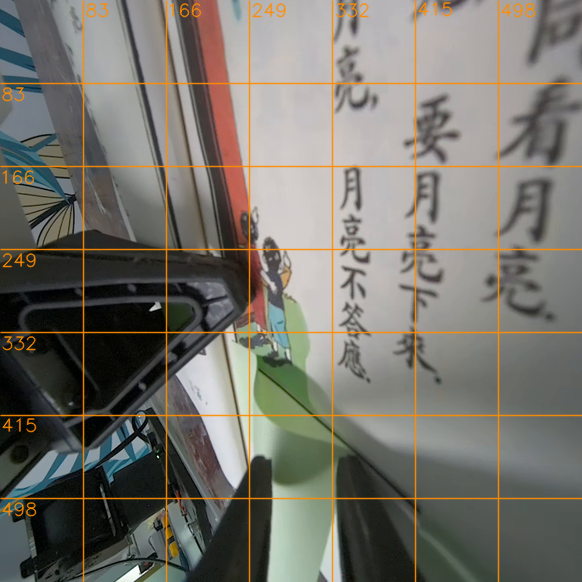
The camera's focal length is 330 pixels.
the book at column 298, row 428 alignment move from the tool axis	left 2 millimeters / up 5 millimeters
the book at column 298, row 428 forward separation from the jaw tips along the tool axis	11 millimeters
